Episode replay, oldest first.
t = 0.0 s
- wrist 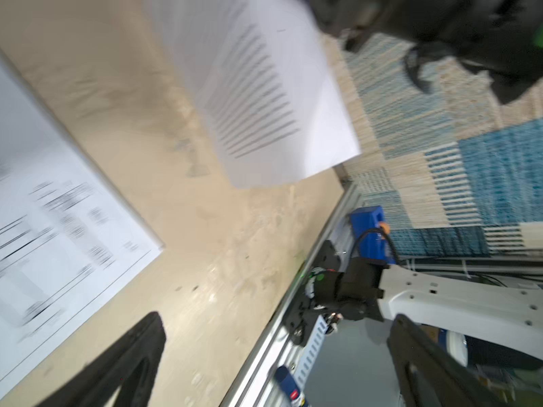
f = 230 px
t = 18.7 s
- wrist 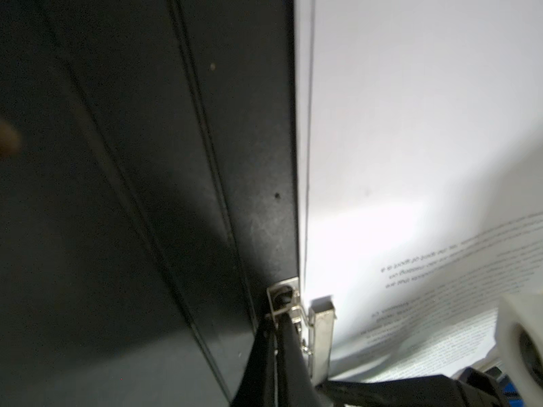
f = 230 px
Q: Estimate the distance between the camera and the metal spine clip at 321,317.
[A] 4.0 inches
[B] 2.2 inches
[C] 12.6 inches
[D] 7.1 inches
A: A
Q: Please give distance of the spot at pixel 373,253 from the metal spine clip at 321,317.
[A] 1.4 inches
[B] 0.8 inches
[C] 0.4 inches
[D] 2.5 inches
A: A
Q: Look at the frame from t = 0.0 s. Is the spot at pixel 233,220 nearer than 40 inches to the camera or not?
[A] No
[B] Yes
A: B
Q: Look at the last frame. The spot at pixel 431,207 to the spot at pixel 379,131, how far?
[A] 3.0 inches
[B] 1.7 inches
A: B
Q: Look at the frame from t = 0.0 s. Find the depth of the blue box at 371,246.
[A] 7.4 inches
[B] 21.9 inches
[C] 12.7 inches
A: B
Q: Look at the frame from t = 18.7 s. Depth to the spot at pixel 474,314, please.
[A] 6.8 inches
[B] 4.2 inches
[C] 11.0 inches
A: A
